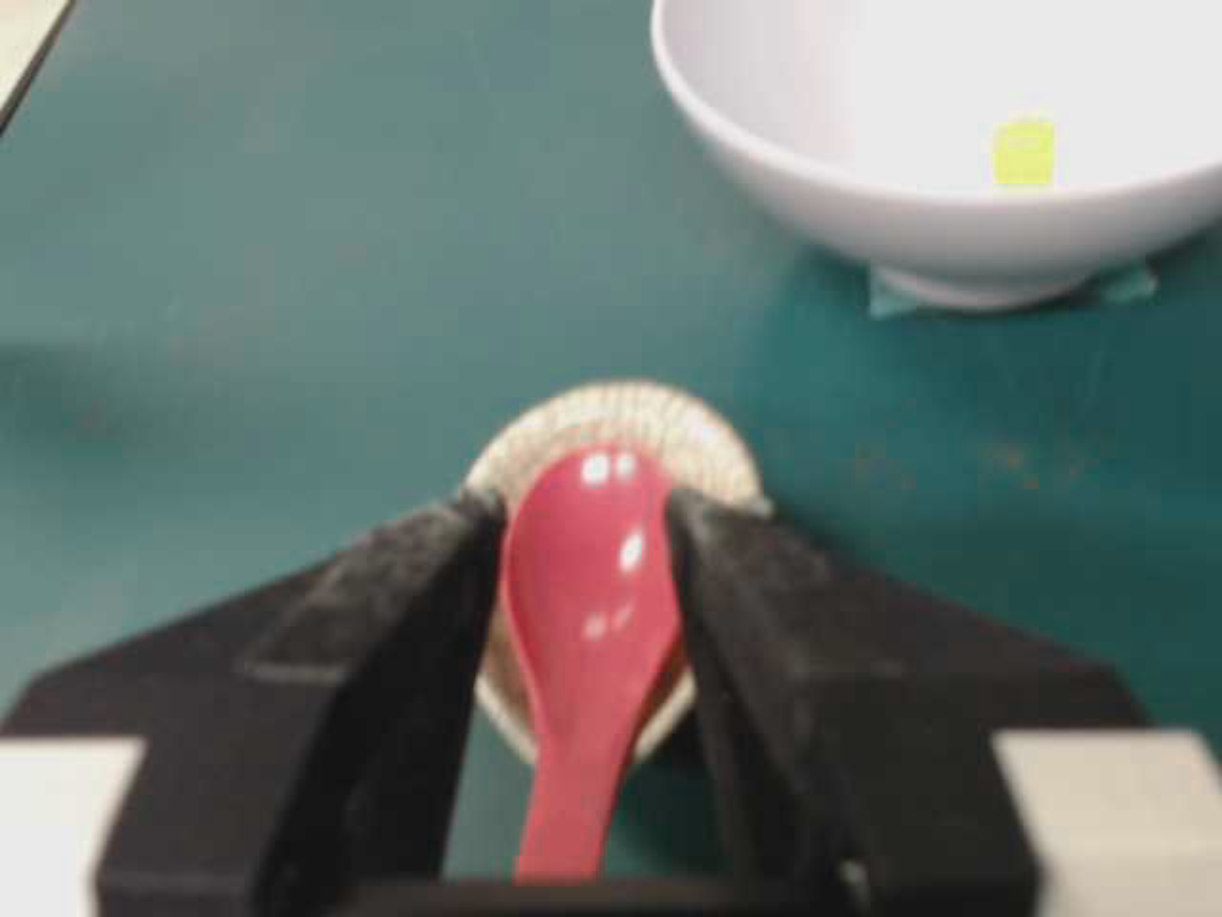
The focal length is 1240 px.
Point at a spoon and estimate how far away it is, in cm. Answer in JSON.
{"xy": [592, 591], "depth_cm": 23.5}
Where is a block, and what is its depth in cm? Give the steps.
Position in the image: (1026, 151)
Opposite edges: (993, 152), (1054, 152)
Apparent size = 1054 - 993 = 61 px
Actual size ≈ 1.4 cm
Distance from the camera = focal length × actual size / apparent size = 1240 × 1.4 / 61 = 28.5 cm
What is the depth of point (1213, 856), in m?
0.072
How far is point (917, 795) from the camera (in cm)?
7.6
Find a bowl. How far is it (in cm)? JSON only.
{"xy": [862, 201], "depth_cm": 23.6}
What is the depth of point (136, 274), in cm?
36.9
